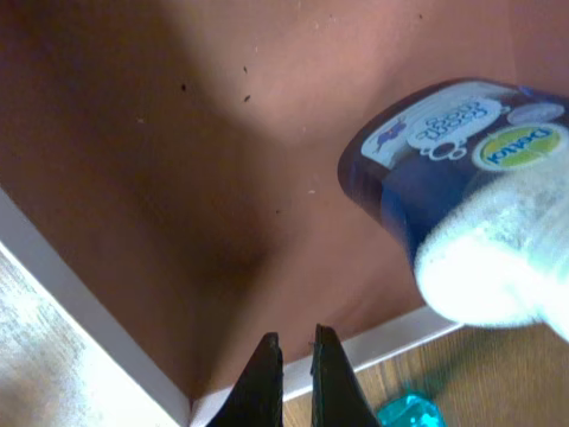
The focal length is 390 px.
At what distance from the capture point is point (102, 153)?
17.6 centimetres

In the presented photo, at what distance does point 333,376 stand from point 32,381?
0.236 m

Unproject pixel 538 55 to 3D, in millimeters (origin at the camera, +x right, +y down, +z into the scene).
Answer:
(122, -76, 183)

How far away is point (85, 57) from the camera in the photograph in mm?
160

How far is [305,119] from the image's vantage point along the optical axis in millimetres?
185

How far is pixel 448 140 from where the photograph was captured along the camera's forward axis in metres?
0.133

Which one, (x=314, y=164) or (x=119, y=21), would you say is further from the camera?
(x=314, y=164)

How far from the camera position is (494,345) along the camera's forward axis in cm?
27.2

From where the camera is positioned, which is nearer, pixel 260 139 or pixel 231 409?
pixel 231 409

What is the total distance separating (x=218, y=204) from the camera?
196 millimetres

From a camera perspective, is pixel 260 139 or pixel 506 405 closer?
pixel 260 139

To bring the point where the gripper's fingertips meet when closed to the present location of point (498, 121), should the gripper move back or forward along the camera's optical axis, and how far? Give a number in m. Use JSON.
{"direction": "forward", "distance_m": 0.031}

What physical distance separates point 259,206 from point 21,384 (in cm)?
18.1

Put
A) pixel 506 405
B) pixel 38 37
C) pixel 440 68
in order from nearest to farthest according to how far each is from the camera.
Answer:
pixel 38 37 < pixel 440 68 < pixel 506 405

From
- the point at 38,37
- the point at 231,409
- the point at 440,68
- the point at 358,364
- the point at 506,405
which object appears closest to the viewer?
the point at 231,409

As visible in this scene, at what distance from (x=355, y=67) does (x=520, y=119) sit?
0.081 metres

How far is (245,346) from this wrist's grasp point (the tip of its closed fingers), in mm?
71

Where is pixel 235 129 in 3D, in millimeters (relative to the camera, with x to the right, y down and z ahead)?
(-23, -40, 183)

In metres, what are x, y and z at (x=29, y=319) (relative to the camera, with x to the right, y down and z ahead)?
(-0.141, 0.058, 0.210)

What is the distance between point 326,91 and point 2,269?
0.187 m

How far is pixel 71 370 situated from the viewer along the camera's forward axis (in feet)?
0.750

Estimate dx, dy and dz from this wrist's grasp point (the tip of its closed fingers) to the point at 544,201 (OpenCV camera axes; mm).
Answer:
(66, -38, 1)

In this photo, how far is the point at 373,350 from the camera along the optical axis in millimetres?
135

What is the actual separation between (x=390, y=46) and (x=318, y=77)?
1.43 inches

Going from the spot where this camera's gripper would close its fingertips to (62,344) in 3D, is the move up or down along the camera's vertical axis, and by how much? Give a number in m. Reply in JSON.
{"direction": "down", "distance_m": 0.041}

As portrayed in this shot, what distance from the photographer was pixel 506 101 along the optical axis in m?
0.136

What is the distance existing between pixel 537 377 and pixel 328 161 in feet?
0.823
